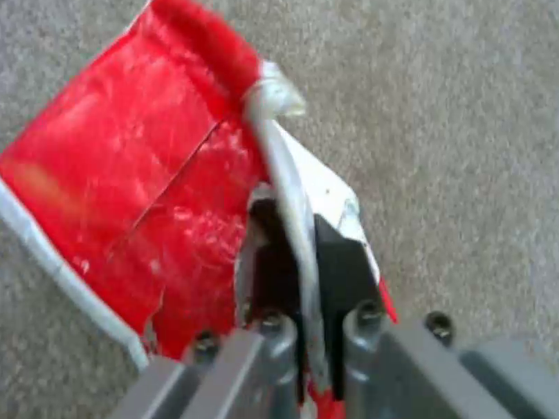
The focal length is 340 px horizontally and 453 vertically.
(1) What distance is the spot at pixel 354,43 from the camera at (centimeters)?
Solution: 17.9
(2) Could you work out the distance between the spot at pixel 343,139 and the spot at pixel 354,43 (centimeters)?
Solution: 4.6
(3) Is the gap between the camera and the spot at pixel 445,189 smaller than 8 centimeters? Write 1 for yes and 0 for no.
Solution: 0
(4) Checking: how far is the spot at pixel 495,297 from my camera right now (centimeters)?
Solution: 17.1
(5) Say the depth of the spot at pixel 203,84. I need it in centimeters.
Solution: 14.2
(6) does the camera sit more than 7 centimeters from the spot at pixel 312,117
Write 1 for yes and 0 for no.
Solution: 1
